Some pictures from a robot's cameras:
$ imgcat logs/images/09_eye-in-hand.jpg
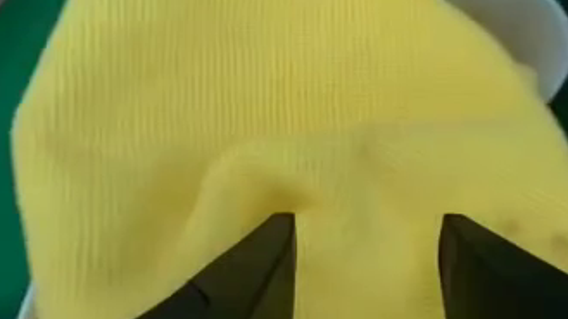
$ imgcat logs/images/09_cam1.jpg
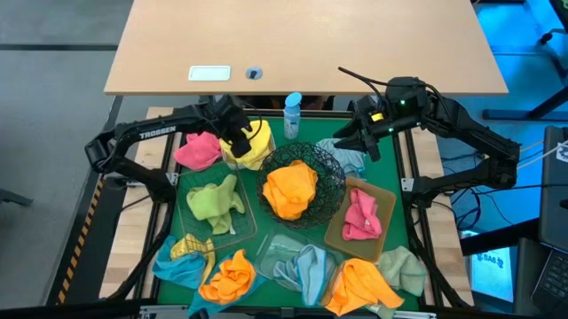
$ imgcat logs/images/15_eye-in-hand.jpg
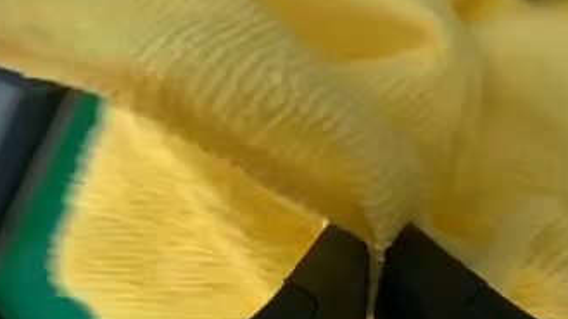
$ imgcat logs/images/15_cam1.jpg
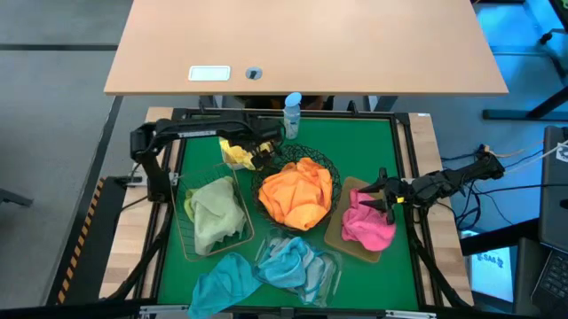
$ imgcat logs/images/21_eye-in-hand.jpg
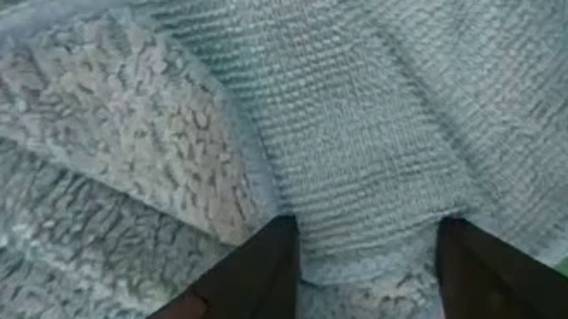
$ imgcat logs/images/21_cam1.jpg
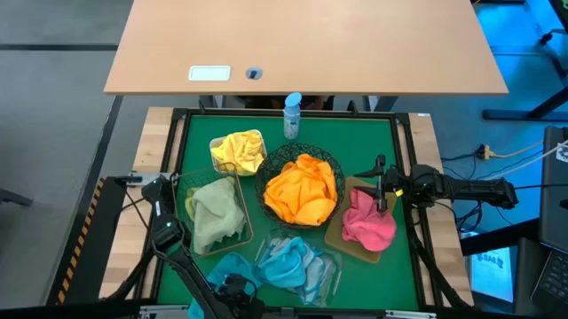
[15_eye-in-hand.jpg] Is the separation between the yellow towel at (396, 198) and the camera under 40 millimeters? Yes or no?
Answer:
no
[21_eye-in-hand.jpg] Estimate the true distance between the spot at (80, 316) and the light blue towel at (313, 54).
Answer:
64 millimeters
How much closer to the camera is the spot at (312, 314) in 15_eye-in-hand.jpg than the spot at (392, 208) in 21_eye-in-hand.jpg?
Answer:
35 millimeters
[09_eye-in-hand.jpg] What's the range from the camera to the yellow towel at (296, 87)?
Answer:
136 millimeters
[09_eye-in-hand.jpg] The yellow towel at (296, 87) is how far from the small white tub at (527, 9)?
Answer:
93 millimeters
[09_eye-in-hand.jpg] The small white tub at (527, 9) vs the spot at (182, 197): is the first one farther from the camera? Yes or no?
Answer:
yes
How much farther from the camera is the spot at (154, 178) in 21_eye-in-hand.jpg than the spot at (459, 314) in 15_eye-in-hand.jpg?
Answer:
32 millimeters
